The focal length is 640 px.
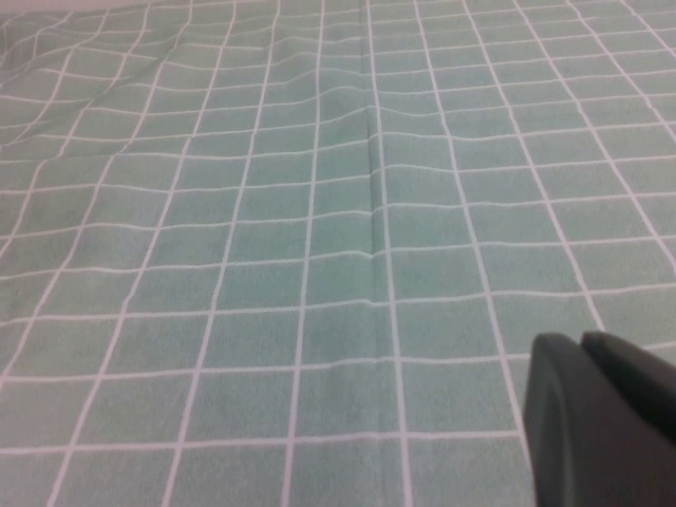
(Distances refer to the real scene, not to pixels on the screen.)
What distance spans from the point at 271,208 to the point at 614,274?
0.196m

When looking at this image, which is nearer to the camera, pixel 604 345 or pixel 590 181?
pixel 604 345

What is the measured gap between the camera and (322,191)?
1.319 ft

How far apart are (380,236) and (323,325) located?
7.3cm

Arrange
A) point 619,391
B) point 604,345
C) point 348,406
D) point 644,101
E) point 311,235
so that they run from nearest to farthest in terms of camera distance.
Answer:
point 619,391, point 604,345, point 348,406, point 311,235, point 644,101

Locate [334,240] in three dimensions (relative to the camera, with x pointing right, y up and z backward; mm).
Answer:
(3, 12, -362)

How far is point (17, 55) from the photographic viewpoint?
2.070 feet

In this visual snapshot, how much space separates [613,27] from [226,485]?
500 mm

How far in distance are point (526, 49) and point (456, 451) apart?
1.281 feet

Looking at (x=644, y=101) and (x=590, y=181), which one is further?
(x=644, y=101)

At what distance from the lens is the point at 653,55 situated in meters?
0.501

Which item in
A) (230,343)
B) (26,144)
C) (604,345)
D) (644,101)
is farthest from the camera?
(26,144)

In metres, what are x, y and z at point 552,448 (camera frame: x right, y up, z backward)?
(0.018, -0.015, -0.052)

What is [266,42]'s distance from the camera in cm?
59.8

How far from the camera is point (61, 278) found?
1.190 ft

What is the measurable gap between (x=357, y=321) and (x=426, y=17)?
0.398 metres

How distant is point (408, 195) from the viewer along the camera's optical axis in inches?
15.22

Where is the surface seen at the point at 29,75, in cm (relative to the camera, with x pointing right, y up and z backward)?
(-27.4, 16.9, -58.7)

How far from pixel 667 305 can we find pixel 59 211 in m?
0.353

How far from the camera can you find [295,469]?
0.255 meters

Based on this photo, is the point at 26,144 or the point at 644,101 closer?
the point at 644,101

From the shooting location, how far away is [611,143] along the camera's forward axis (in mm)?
411

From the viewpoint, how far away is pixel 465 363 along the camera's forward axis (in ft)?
0.939
